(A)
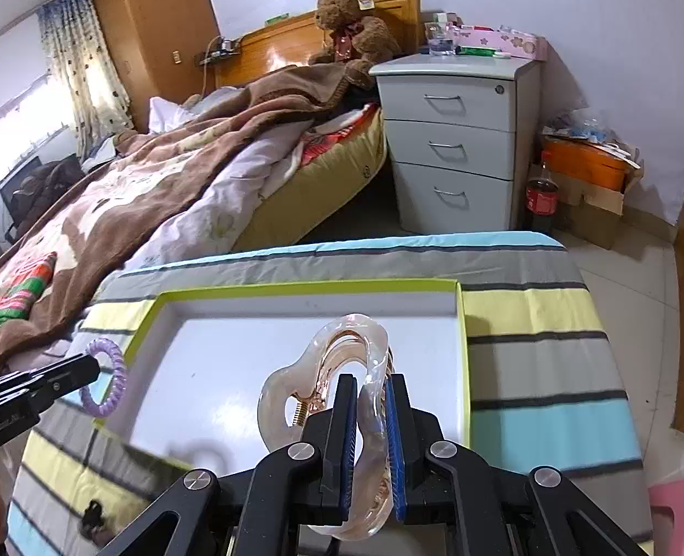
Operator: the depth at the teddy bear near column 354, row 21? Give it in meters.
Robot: 0.888 m from the camera.
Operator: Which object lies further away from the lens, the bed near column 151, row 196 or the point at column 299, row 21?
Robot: Farther: the point at column 299, row 21
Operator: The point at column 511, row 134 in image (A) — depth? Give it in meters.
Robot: About 0.709 m from the camera.
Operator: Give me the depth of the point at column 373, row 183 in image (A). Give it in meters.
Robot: It's 1.157 m away.
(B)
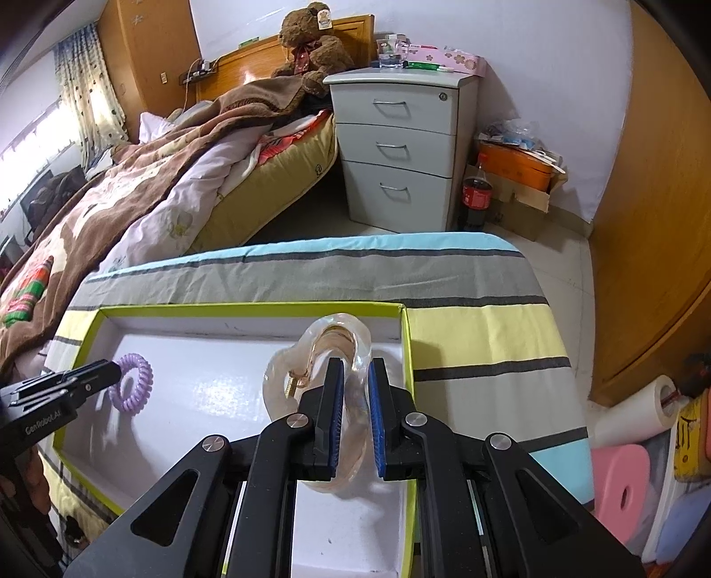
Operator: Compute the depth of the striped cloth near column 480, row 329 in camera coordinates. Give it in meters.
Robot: 0.167 m or so.
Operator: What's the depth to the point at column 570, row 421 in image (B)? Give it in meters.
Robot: About 0.117 m from the camera.
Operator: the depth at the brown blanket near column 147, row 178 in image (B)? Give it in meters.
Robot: 0.670 m from the camera.
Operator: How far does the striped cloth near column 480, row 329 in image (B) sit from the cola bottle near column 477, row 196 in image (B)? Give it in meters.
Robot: I'd say 0.789 m.
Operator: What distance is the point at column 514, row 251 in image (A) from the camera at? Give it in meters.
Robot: The depth is 0.281 m.
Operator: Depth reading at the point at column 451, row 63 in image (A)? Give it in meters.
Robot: 0.727 m.
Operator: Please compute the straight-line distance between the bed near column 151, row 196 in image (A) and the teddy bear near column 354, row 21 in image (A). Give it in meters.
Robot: I get 0.839 m.
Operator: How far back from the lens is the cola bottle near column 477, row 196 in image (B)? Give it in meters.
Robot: It's 0.793 m away.
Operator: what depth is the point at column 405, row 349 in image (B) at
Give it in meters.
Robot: The depth is 0.137 m.
